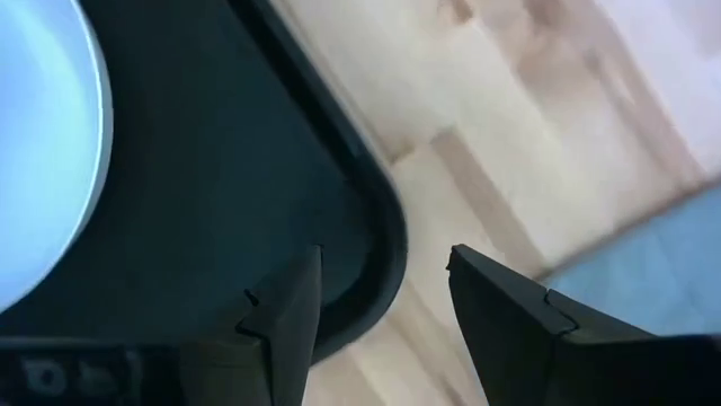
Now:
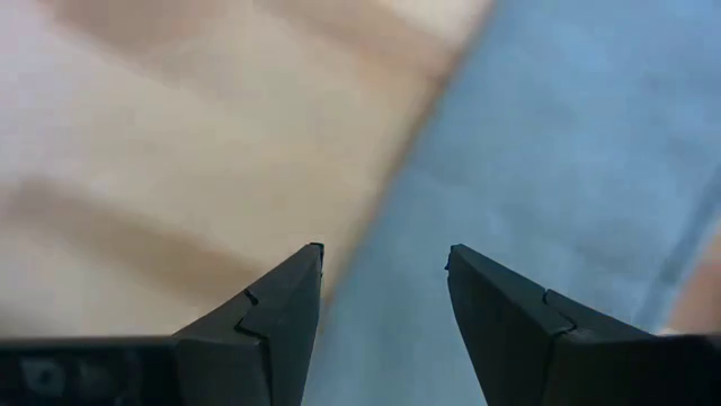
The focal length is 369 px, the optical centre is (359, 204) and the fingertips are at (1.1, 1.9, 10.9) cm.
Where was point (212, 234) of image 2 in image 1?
[517, 202]
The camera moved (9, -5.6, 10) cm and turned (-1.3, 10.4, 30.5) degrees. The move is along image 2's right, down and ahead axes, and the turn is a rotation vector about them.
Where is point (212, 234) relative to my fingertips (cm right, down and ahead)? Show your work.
Same point in image 1: (517, 202)
Lens distortion: small
Without the rotation = (517, 202) rotated by (1.3, -10.4, -30.5) degrees = (423, 135)
Parallax in x = 423 - 212 = 211 px
Pixels from centre = 423 - 359 = 64 px
Depth = (focal length × move right - pixels from centre × move ahead) / parallax = (369 × 9 - 64 × 10) / 211 = (3321 - 640) / 211 = 2681 / 211 = 12.7 cm
Right of the camera = (x - centre x) × depth / focal length = (212 - 359) × 12.7 / 369 = -5.1 cm
Down from the camera = (y - centre y) × depth / focal length = (234 - 204) × 12.7 / 369 = 1.0 cm
From the fingertips = (right, down, depth) - fingertips = (-5.1, 1.0, 12.7) - (1.1, 1.9, 10.9) = (-6.2, -0.9, 1.8) cm
Would the fingertips close on that exact spot? no
